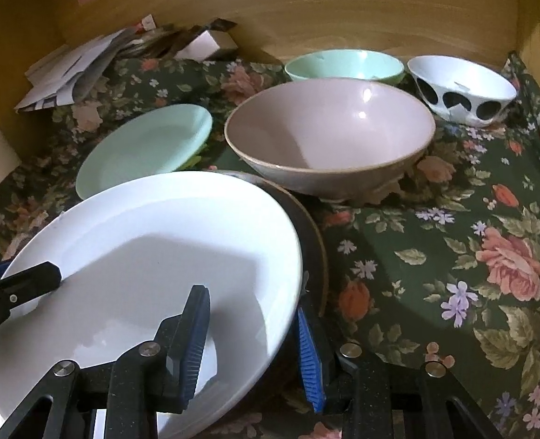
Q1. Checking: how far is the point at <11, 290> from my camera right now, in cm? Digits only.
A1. 11.2

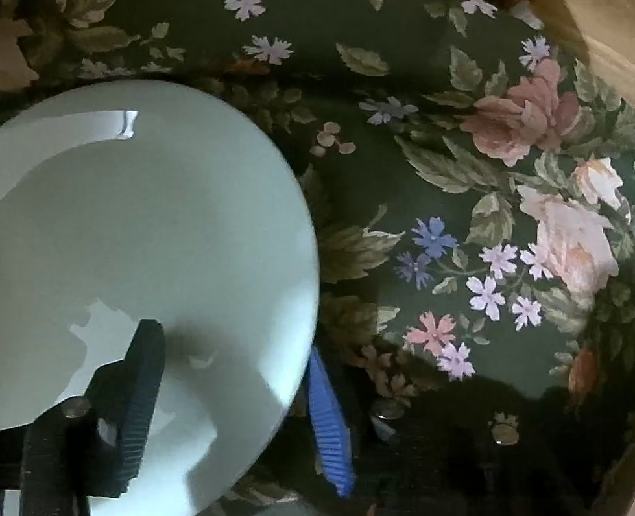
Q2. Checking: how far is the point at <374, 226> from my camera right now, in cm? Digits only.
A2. 14.2

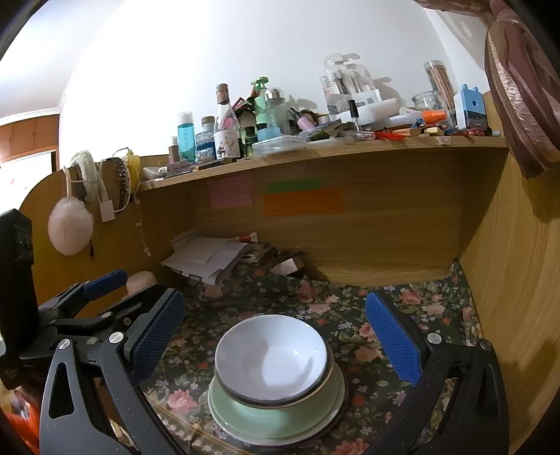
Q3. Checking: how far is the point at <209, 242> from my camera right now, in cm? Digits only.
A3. 58.8

